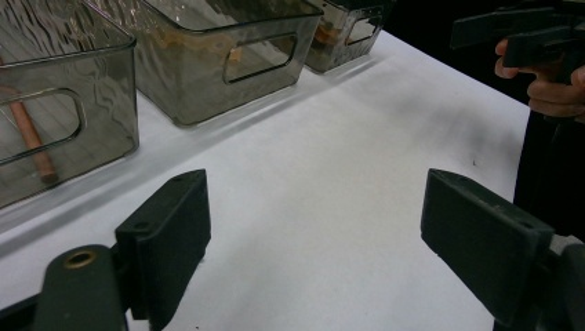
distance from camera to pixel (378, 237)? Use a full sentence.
From the lens, pixel (378, 237) is about 209 mm away.
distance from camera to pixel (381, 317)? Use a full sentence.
From the lens, pixel (381, 317) is about 169 mm away.
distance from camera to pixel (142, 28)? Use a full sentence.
From the lens, pixel (142, 28) is about 196 mm away.
